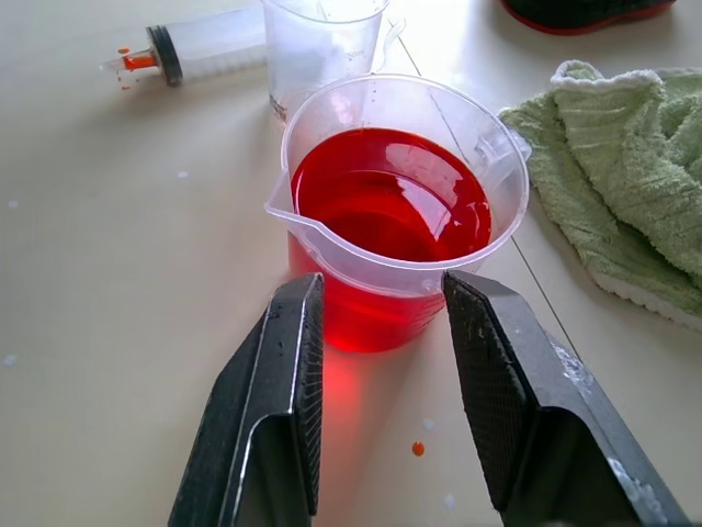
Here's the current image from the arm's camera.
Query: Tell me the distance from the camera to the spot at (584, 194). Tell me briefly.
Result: 283 millimeters, roughly.
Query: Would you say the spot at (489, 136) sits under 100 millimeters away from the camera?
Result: no
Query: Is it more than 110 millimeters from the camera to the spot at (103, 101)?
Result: yes
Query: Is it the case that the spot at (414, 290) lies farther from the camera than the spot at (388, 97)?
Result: no
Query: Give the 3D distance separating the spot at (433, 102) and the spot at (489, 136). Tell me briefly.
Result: Straight line: 28 millimeters.
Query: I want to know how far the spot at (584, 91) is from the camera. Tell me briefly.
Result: 276 millimeters.
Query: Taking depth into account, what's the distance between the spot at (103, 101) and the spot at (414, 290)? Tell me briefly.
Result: 240 millimeters or so.
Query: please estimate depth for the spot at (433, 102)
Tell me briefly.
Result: It's about 185 millimeters away.
